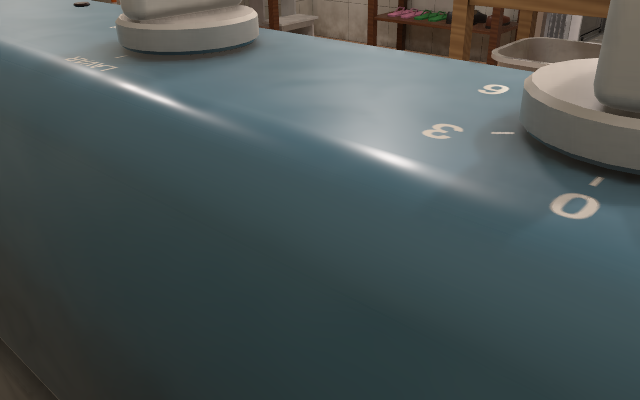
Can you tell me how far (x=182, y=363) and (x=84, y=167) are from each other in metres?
0.046

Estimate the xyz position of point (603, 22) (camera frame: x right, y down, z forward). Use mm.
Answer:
(2386, -1494, 4796)

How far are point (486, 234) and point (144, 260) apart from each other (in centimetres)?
7.4

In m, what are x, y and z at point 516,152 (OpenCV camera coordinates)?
(0.028, -0.007, 0.081)

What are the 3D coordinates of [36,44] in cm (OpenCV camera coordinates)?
(-7.6, -4.2, 15.3)

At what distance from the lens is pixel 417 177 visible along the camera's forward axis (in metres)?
0.076

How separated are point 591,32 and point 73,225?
520.7cm

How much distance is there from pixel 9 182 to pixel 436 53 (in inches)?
170.61

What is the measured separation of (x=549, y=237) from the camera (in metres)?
0.063

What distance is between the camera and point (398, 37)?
4.328m

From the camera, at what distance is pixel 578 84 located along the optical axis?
0.270 ft

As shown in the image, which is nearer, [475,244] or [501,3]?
[475,244]

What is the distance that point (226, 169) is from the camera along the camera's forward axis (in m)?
0.091

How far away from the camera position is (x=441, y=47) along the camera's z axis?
13.768ft

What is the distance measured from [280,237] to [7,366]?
0.755 ft

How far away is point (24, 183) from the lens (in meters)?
0.148

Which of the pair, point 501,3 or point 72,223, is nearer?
point 72,223

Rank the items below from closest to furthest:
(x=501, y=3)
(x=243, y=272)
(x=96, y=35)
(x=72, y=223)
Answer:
(x=243, y=272) → (x=72, y=223) → (x=96, y=35) → (x=501, y=3)

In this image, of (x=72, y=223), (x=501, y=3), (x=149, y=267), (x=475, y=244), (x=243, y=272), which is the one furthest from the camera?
(x=501, y=3)

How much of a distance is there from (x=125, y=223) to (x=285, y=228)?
0.155 ft

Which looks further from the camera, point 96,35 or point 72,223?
point 96,35

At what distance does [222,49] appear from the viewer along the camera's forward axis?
0.137 m

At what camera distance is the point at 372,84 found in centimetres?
11.3
